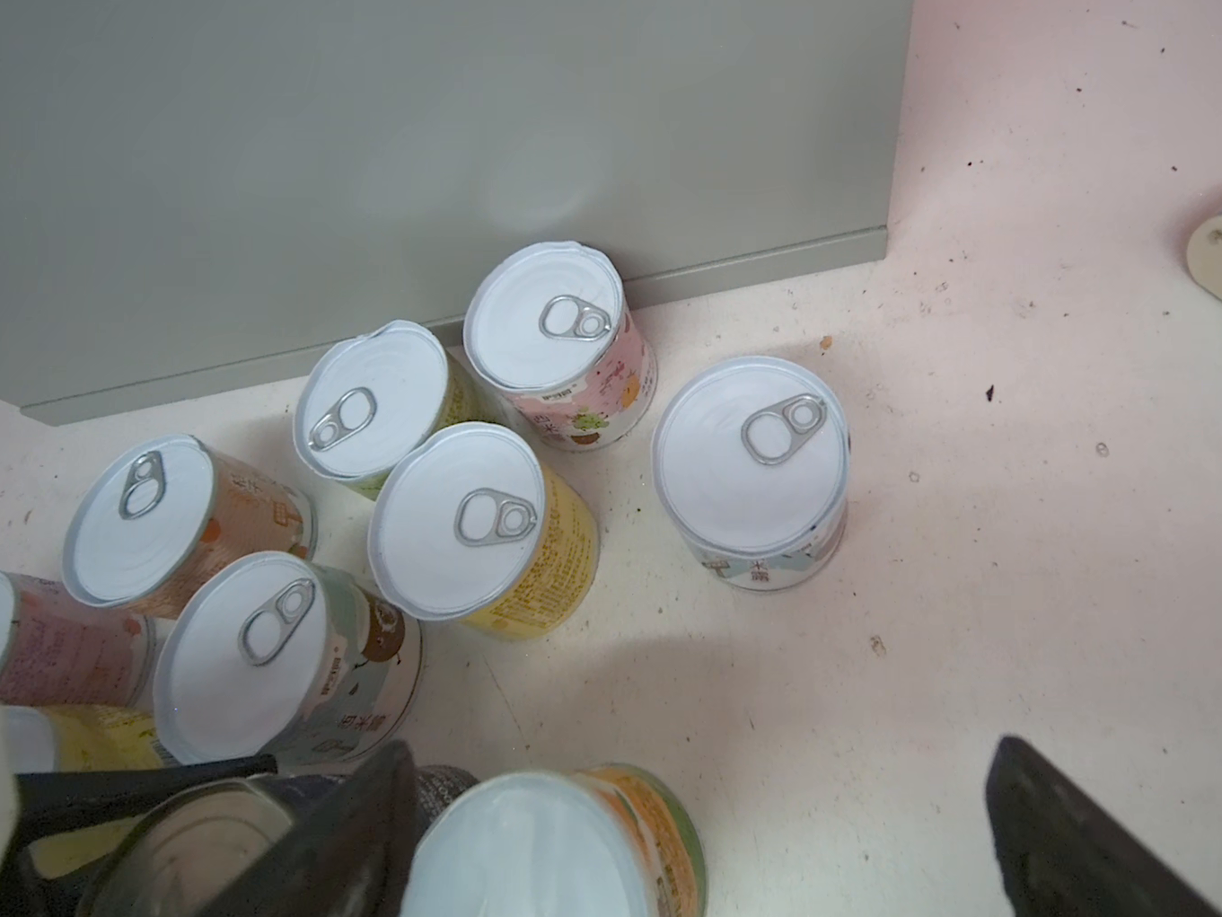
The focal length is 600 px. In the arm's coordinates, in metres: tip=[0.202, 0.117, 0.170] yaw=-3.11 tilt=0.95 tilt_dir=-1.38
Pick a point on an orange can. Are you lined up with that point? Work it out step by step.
Orange can: at (536, 871)
Spot straight below the gripper: (778, 759)
Gap right in the image ~ -0.058 m
Gap up in the image ~ -0.023 m
Image right, in the arm's axes = (cos(yaw), sin(yaw)) = (cos(-3.11), sin(-3.11)) = (-1.000, -0.032)
Image up, in the arm's axes = (-sin(yaw), cos(yaw)) = (0.032, -1.000)
Move = gap right * image right + gap up * image up = -0.058 * (-1.000, -0.032) + (-0.023) * (0.032, -1.000) = (0.057, 0.025) m
New position = tip + move = (0.202, 0.117) + (0.057, 0.025) = (0.259, 0.142) m
Length of the move = sqrt(0.057**2 + 0.025**2) = 0.062 m
Lined up (within 0.02 m)? 0.062 >= 0.02, so no
